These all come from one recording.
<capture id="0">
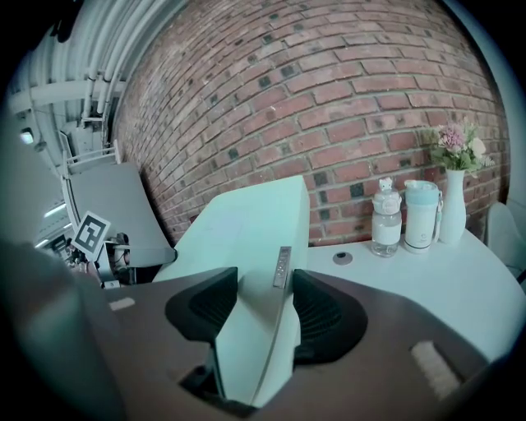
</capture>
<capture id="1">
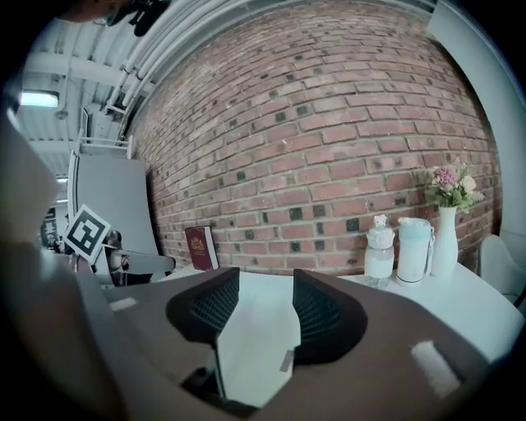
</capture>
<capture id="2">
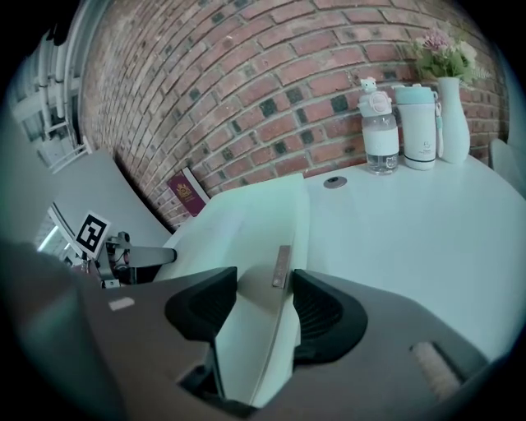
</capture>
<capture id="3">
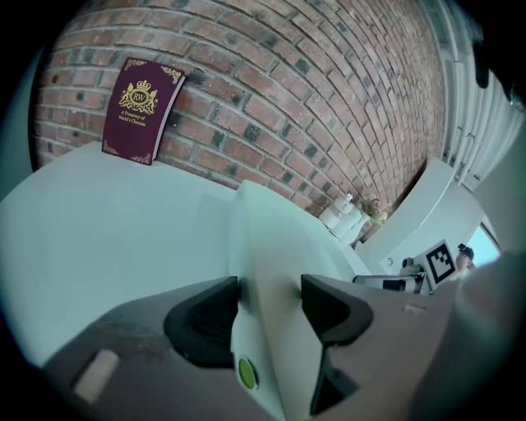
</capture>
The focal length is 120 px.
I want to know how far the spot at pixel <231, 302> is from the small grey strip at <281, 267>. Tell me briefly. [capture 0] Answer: 51mm or so.
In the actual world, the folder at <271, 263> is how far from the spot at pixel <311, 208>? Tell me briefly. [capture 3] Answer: Just about 475mm.
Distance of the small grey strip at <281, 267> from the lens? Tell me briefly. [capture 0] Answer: Depth: 96mm.
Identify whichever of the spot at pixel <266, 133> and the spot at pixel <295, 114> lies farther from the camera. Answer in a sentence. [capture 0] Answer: The more distant is the spot at pixel <266, 133>.
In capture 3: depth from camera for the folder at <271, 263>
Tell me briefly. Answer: About 116mm.
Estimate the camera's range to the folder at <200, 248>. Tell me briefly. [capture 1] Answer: Around 525mm.
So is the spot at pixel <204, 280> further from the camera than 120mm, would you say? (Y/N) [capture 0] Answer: N
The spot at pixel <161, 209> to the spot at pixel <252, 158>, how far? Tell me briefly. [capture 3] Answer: Estimated: 262mm.
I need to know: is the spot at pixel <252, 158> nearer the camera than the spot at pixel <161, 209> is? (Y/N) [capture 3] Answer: N
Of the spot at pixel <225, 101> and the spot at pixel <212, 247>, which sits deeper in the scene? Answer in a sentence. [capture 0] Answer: That's the spot at pixel <225, 101>.
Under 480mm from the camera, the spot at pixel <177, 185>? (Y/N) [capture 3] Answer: Y
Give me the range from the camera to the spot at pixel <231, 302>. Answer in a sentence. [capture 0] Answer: Its depth is about 85mm.
